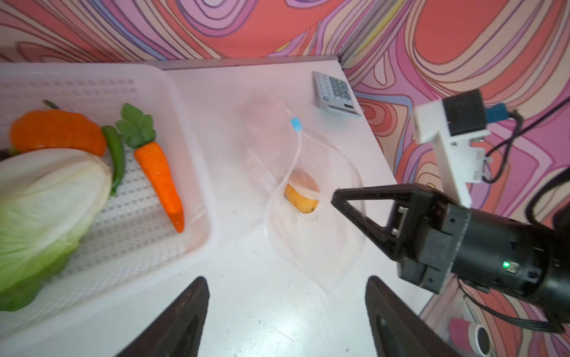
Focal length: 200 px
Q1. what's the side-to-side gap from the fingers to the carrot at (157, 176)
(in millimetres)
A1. left: 197 millimeters

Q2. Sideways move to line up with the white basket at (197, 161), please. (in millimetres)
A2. left: 121 millimeters

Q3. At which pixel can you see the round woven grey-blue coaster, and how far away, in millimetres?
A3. no round woven grey-blue coaster in view

